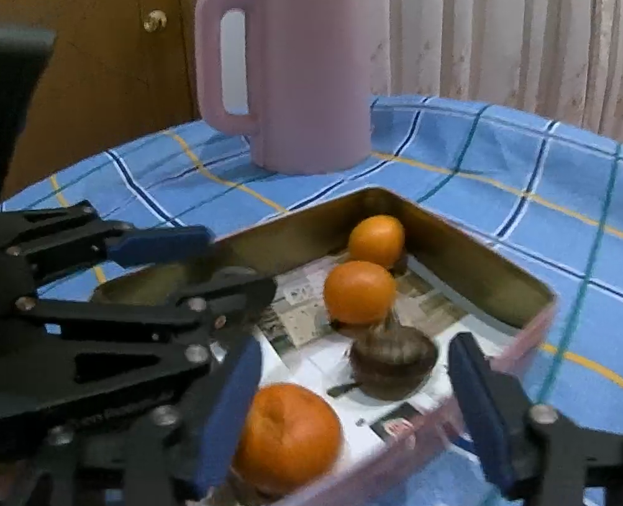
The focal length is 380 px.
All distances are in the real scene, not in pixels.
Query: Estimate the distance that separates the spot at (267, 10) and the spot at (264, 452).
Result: Approximately 350 millimeters
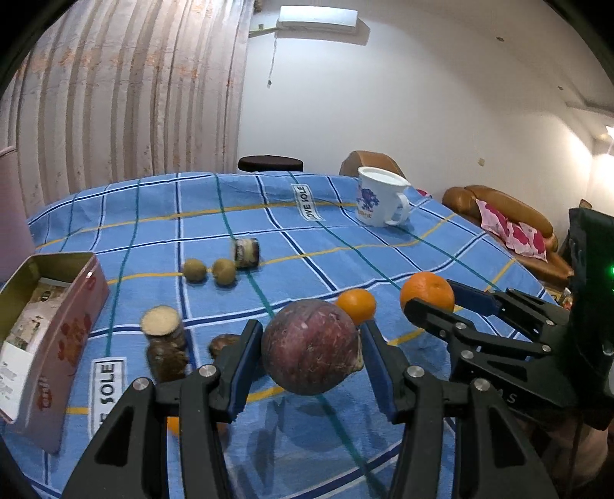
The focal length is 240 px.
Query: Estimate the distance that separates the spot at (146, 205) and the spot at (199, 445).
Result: Approximately 409 millimeters
